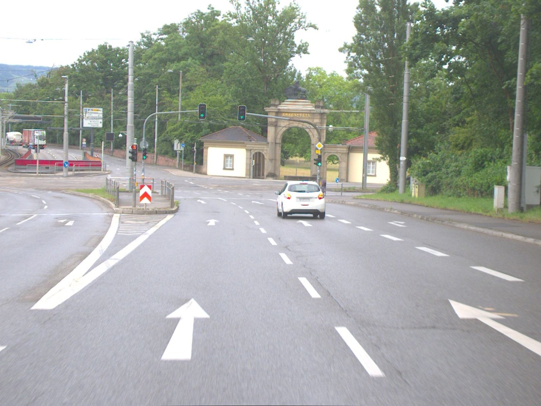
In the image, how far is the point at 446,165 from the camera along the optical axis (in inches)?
2687

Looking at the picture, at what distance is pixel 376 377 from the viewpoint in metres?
8.62

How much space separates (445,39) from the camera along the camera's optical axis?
6509 centimetres

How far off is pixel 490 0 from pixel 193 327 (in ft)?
160

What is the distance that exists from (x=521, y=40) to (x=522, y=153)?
5.08 m

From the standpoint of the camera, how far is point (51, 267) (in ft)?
61.2

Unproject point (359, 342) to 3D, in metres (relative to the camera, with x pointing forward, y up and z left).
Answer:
(10.56, -1.26, -0.81)

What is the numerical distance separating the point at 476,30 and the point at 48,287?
4189 cm

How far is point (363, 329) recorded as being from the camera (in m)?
11.4

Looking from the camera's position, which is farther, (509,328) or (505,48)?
(505,48)

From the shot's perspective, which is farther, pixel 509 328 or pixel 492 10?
pixel 492 10

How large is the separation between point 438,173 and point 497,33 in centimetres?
1054

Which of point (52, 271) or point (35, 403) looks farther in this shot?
point (52, 271)

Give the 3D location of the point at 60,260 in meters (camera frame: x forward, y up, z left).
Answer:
(20.22, -1.00, 3.67)

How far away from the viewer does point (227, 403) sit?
766cm

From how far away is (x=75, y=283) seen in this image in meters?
15.9

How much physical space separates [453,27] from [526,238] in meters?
31.8

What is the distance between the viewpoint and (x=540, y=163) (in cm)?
4349

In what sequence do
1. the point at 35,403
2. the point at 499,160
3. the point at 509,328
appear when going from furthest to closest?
the point at 499,160, the point at 509,328, the point at 35,403

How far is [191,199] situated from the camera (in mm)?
48506

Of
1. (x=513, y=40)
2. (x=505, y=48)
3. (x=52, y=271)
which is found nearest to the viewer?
(x=52, y=271)

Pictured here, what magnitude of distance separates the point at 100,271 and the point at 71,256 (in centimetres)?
353

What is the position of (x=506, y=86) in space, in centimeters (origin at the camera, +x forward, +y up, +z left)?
(6062, 602, -1229)
